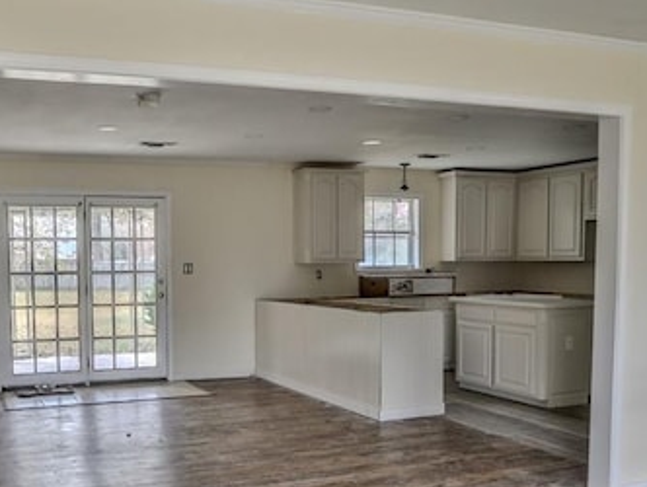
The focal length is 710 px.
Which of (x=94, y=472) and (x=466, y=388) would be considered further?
(x=466, y=388)

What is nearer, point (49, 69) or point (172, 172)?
point (49, 69)

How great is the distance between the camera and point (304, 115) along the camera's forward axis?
5.20 m

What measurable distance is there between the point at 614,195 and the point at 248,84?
2124mm

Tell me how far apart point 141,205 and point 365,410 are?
3260mm

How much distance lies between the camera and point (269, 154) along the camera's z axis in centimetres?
724

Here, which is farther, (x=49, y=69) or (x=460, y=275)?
(x=460, y=275)

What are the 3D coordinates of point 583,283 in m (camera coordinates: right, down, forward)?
(2.87, 0.48, 8.43)

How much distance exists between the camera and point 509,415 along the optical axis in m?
6.09

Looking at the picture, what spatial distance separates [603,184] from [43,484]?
142 inches

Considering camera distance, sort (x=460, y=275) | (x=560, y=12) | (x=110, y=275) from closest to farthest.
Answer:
(x=560, y=12) < (x=110, y=275) < (x=460, y=275)

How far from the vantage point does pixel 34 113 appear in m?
4.90

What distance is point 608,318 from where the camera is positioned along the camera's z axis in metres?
4.05

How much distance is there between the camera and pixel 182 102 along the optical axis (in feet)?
15.4

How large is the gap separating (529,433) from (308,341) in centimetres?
227

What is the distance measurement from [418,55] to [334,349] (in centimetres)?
354

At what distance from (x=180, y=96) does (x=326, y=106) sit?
964 mm

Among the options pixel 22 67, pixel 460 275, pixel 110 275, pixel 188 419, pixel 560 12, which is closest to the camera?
pixel 22 67

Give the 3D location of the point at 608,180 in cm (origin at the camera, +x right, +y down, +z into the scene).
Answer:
(150, -32, 409)

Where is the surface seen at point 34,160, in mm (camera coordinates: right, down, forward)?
(-2906, -833, 6949)

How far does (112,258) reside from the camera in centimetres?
730

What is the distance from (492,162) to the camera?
8161 millimetres

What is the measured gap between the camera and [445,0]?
328cm
